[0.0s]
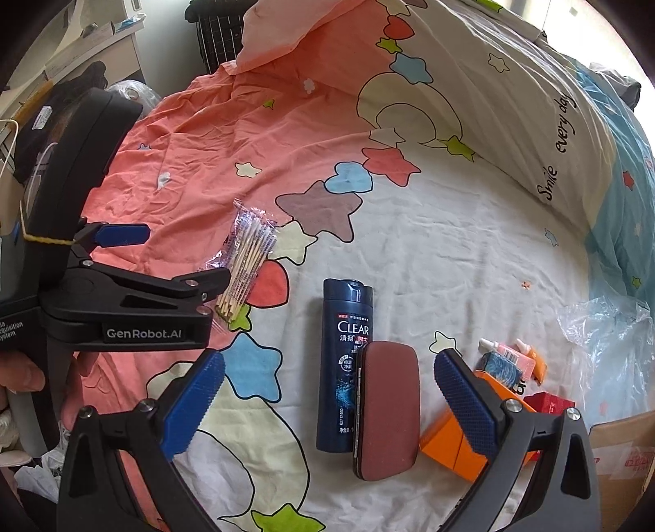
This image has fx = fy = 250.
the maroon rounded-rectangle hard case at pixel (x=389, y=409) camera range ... 0.16 m
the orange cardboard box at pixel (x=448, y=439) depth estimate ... 0.14 m
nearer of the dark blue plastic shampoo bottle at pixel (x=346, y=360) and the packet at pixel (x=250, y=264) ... The dark blue plastic shampoo bottle
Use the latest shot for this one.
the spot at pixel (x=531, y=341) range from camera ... 0.21 m
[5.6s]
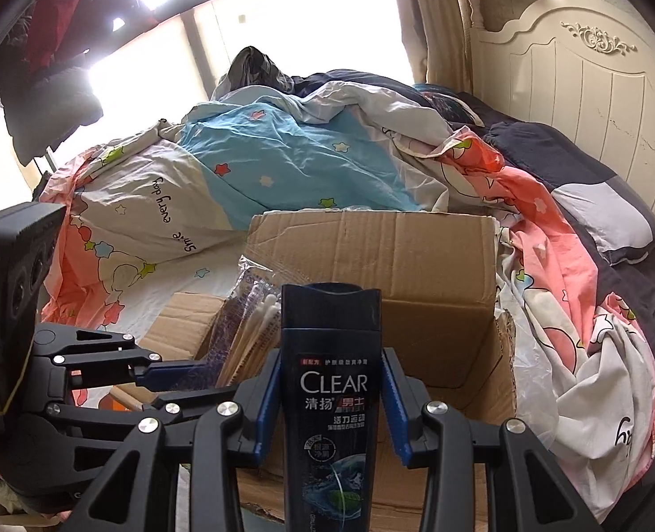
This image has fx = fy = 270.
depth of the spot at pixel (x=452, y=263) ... 0.20 m
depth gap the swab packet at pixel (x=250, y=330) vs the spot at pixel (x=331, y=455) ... 0.05 m
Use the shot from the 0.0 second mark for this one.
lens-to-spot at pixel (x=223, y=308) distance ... 0.20 m
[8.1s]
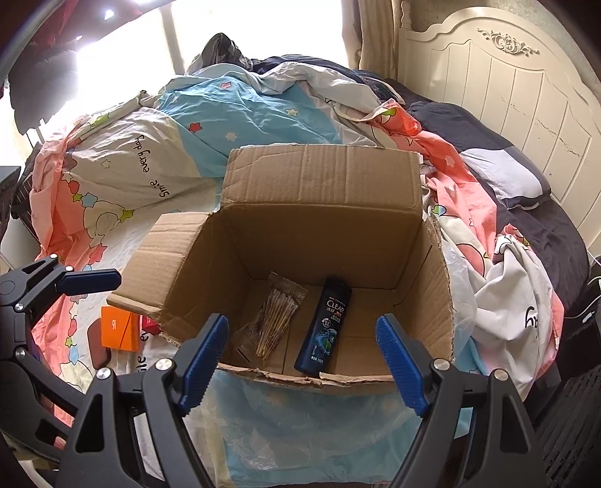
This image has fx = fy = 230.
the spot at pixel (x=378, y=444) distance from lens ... 0.21 m
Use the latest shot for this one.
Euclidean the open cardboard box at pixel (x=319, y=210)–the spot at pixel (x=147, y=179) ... 0.50 m
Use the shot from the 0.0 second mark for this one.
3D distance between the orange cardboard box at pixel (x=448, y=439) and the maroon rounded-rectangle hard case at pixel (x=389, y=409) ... 0.05 m
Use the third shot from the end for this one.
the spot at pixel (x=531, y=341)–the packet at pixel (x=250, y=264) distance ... 0.31 m
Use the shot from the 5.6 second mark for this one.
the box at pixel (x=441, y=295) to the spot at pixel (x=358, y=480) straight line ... 0.15 m
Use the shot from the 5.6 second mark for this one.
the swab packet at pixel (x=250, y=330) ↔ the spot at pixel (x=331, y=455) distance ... 0.08 m
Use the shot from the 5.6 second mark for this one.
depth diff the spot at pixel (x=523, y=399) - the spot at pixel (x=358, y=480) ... 0.10 m
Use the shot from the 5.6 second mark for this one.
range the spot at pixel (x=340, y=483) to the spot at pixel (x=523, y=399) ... 0.22 m
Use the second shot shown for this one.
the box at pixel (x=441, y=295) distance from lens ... 0.19 m
